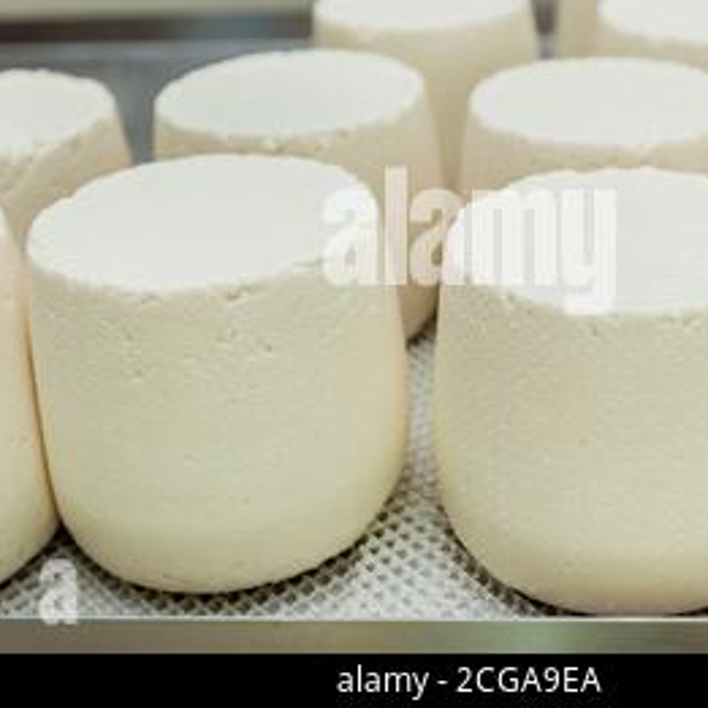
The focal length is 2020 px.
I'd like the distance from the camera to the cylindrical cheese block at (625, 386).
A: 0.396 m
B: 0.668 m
B
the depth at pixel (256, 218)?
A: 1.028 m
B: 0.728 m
B
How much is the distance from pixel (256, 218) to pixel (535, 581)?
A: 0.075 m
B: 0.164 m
B
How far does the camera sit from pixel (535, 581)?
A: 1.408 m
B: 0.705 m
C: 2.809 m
B
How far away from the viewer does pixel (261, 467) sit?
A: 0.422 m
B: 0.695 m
B
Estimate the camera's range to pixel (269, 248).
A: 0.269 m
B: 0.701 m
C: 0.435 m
B
